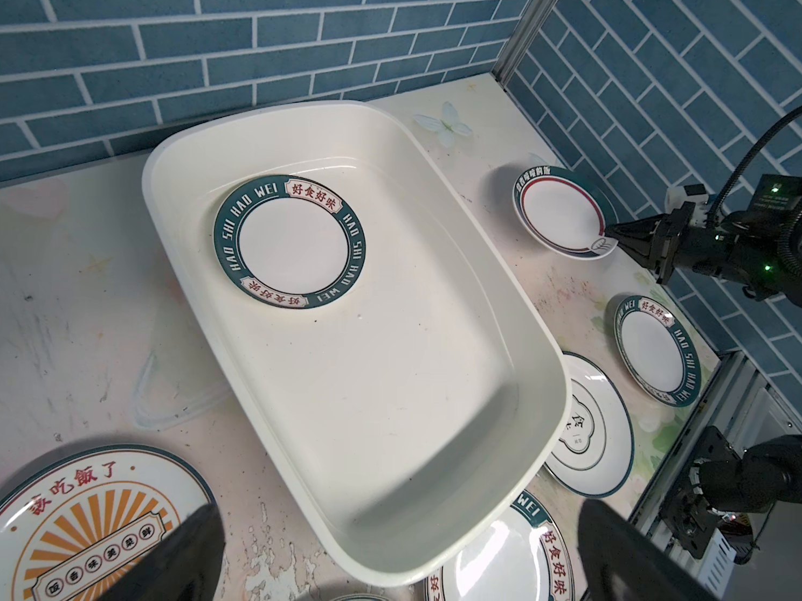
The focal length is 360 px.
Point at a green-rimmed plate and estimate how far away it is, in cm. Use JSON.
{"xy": [289, 236], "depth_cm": 44.5}
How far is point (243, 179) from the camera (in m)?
0.447
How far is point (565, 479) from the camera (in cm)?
46.9
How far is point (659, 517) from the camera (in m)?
0.495
